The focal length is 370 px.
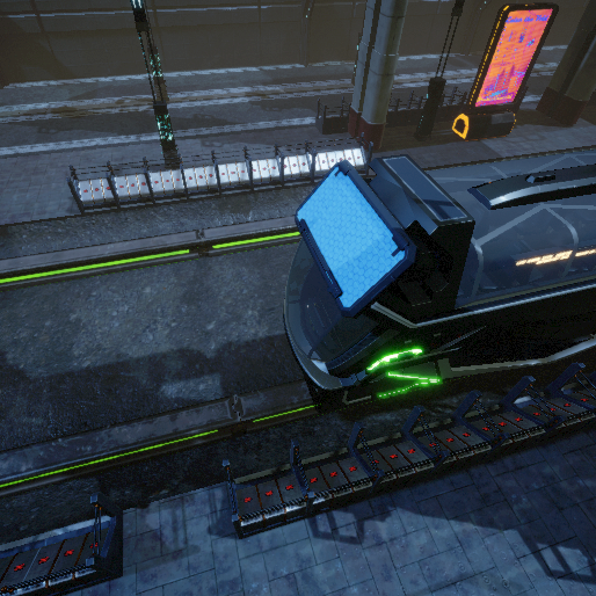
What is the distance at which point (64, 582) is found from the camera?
17.5 ft

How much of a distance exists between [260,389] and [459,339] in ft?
15.1

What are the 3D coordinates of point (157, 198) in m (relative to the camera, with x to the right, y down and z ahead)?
(-5.10, -3.57, 13.30)

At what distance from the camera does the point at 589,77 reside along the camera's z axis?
17.5m

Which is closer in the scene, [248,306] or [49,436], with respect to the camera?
[49,436]

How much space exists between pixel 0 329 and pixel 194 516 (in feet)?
27.7

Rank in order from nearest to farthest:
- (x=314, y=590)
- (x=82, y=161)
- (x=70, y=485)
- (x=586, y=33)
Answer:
(x=314, y=590) → (x=70, y=485) → (x=82, y=161) → (x=586, y=33)

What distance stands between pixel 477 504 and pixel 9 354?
470 inches

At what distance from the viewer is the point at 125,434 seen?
25.9ft

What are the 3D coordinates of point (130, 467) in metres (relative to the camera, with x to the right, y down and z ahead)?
(-3.73, 3.78, 8.04)

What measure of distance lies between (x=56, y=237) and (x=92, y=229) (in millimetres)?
1201

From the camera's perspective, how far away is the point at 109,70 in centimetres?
2216

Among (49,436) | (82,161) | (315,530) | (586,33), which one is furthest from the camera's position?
(586,33)

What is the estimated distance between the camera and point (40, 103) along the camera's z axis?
63.0 ft

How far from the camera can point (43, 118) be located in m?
17.9

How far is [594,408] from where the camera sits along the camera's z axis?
23.4ft

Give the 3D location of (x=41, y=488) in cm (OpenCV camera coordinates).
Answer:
(-550, 408, 768)

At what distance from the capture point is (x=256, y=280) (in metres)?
12.4

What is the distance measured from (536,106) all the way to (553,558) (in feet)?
73.8

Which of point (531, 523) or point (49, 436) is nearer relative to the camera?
point (531, 523)

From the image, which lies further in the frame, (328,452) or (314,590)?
(328,452)

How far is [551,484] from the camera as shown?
286 inches

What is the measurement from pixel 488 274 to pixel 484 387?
4130 mm
